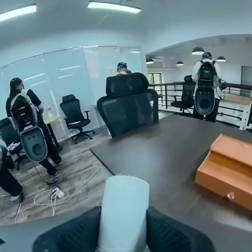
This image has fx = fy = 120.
Find the depth of the surface at column 49, row 54. 2.68 meters or so.
Does the white cylinder at column 123, row 215 appear closer to the camera than the surface at column 99, row 83 in this picture? True or false? true
how far the surface at column 49, row 54 from the white cylinder at column 123, row 215 Around 3.88 meters.
Depth reading at the surface at column 213, row 196? It's roughly 0.27 meters from the lens.
Which of these is closer to the viewer: the surface at column 68, row 177 or the surface at column 178, row 57? Pretty sure it's the surface at column 68, row 177.
